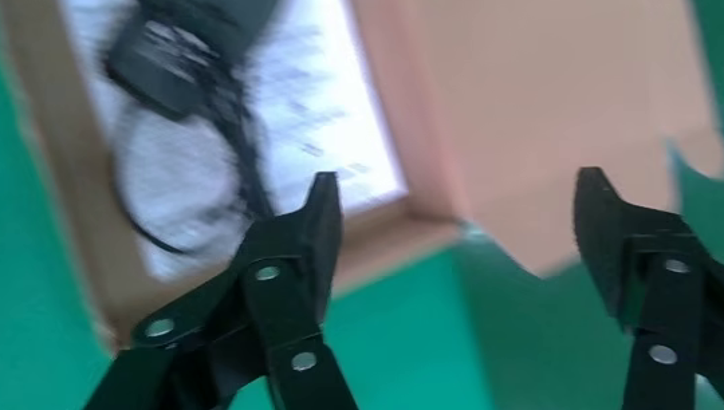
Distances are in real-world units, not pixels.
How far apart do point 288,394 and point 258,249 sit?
4.3 cm

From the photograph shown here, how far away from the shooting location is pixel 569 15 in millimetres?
354

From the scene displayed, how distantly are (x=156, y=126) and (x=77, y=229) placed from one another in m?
0.061

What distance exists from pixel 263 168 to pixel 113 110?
79 millimetres

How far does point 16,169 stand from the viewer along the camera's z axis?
0.909 feet

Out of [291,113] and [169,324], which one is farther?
[291,113]

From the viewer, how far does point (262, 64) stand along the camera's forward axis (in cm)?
33.0

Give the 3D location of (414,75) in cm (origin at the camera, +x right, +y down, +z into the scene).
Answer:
(3.0, -7.3, 32.6)

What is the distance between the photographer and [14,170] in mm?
277

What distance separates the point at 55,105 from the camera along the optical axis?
11.21 inches

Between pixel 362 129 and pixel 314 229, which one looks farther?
pixel 362 129

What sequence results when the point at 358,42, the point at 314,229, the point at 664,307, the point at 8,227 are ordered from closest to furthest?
1. the point at 664,307
2. the point at 314,229
3. the point at 8,227
4. the point at 358,42

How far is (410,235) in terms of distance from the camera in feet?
1.125

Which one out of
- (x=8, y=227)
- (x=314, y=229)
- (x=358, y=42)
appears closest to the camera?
(x=314, y=229)

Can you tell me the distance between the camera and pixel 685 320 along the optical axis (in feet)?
0.305

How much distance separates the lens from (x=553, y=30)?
34.9 cm

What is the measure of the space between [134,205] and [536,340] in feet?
0.922

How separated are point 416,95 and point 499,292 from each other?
0.509ft

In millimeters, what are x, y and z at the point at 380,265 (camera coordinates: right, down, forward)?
(11, 33, 325)

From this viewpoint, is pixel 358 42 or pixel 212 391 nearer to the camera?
pixel 212 391

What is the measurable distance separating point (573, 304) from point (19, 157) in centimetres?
36.2

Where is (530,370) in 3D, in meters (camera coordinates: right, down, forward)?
(0.120, 0.117, 0.410)

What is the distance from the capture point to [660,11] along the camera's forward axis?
0.384 metres
